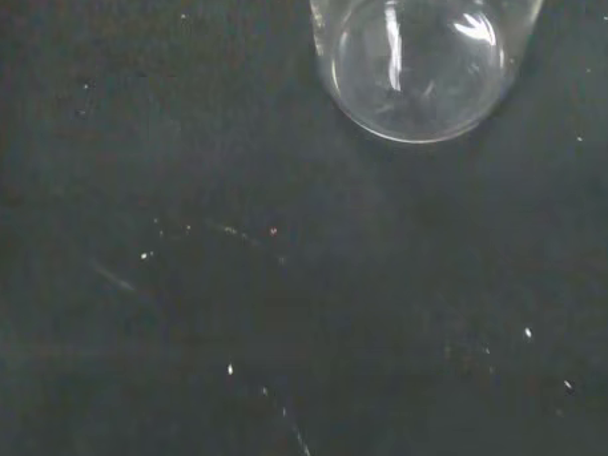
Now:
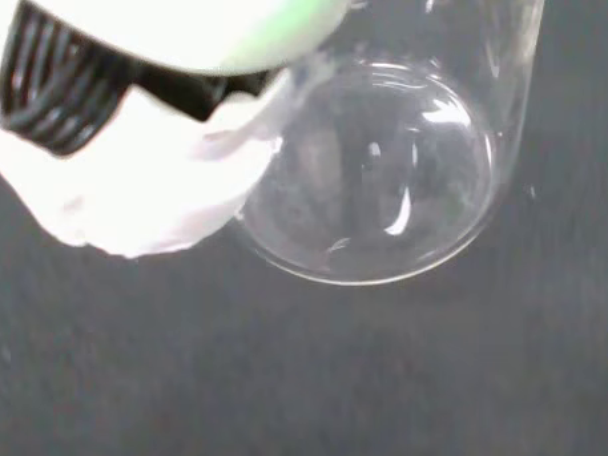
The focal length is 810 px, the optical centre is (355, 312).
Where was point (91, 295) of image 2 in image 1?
[147, 44]
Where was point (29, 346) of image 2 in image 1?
[101, 81]
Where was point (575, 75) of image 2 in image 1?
out of view
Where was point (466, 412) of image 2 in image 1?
[413, 182]
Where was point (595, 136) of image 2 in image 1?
out of view
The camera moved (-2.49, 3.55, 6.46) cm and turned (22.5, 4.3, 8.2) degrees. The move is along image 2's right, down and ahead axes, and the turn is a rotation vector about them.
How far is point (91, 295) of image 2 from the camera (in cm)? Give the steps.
In image 1: (147, 44)
Lens distortion: small
Corrected for the turn = (147, 44) rotated by (-22.5, -4.3, -8.2) degrees = (78, 404)
Parallax in y = 404 − 295 = 109 px
Pixels from centre = 404 − 312 = 92 px
Depth = (focal length × move down − pixels from centre × move ahead) ÷ parallax = (810 × 3.55 − 92 × 6.46) ÷ 109 = (2875.5 − 594.32) ÷ 109 = 2281.18 ÷ 109 = 20.9 cm
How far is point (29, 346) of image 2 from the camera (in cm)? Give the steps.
In image 1: (101, 81)
Lens distortion: small
Corrected for the turn = (101, 81) rotated by (-22.5, -4.3, -8.2) degrees = (31, 446)
Parallax in y = 446 − 346 = 100 px
Pixels from centre = 446 − 312 = 134 px
Depth = (focal length × move down − pixels from centre × move ahead) ÷ parallax = (810 × 3.55 − 134 × 6.46) ÷ 100 = (2875.5 − 865.64) ÷ 100 = 2009.86 ÷ 100 = 20.1 cm
